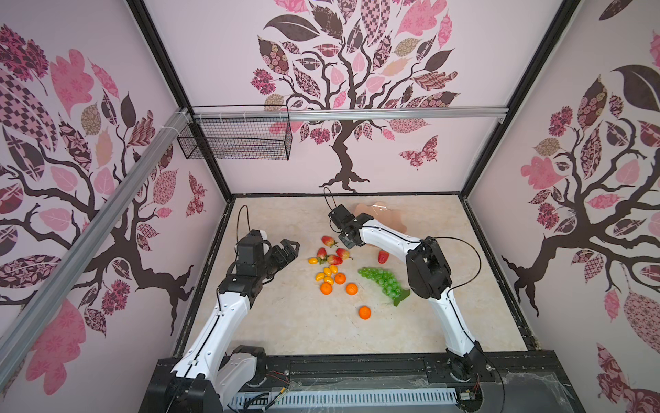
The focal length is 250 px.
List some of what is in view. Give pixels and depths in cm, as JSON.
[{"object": "large orange left", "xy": [326, 288], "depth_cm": 90.4}, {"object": "orange right of cluster", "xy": [352, 289], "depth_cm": 89.7}, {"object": "right cluster red strawberry", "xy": [344, 254], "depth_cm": 98.9}, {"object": "pale red strawberry", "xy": [333, 259], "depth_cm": 97.9}, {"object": "lone orange front", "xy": [364, 312], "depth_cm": 84.3}]
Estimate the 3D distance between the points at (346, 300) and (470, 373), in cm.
41.7
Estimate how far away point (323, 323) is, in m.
0.858
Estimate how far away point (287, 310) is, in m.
0.883
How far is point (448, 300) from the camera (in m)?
0.614
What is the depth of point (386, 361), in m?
0.788
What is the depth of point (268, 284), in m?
0.717
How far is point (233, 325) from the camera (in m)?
0.511
